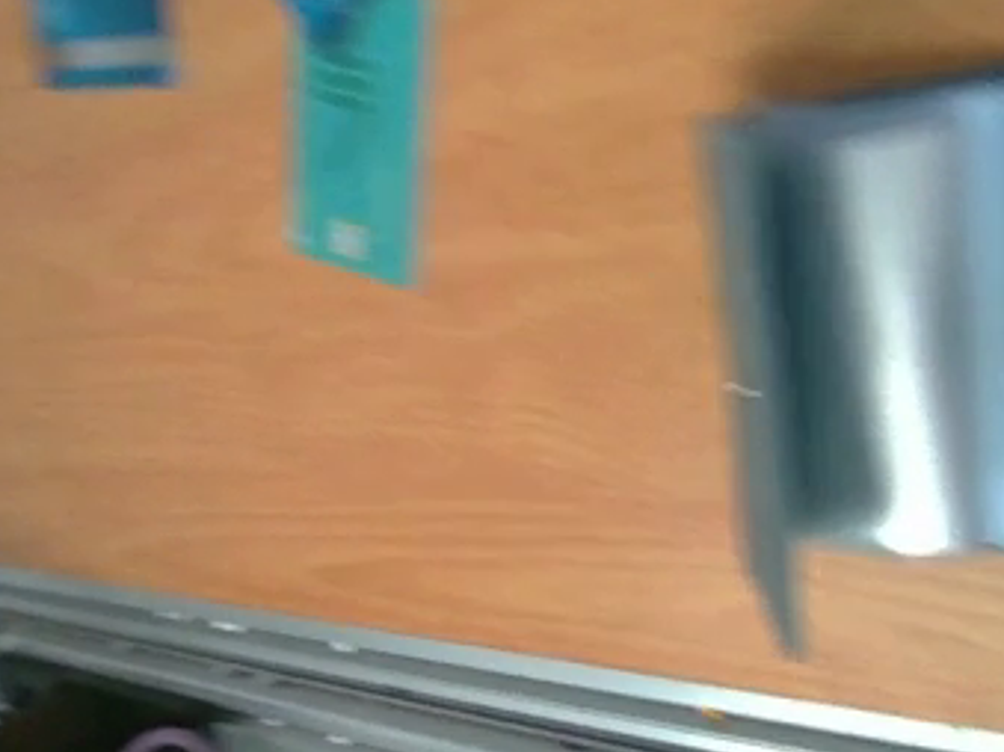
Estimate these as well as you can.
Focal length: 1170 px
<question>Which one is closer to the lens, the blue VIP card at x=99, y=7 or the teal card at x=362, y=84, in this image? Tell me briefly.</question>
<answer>The teal card.</answer>
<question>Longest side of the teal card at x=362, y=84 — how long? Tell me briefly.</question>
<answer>About 7.8 centimeters, I think.</answer>
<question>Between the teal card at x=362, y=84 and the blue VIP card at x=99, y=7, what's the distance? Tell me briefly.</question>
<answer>About 13.2 centimeters, straight-line.</answer>
